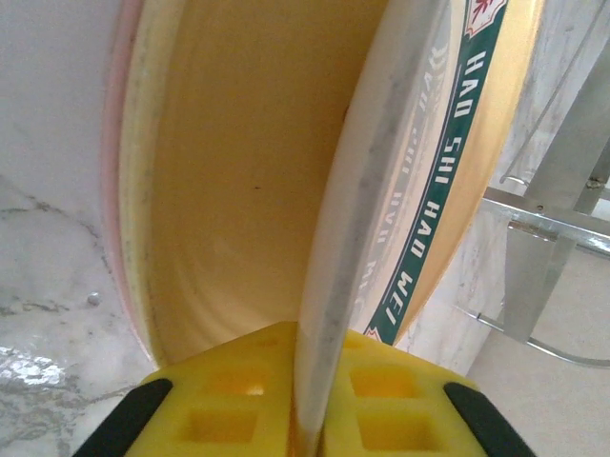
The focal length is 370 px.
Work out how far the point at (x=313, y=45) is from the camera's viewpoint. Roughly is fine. 0.11 metres.
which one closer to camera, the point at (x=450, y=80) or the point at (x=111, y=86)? The point at (x=111, y=86).
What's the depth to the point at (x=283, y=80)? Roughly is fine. 0.11 metres.
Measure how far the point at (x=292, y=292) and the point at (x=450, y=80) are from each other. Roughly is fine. 0.11 metres.
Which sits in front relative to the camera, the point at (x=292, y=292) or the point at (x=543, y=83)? The point at (x=292, y=292).
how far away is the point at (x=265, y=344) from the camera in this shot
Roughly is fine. 0.08 metres.
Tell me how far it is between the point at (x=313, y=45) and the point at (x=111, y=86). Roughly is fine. 0.06 metres.
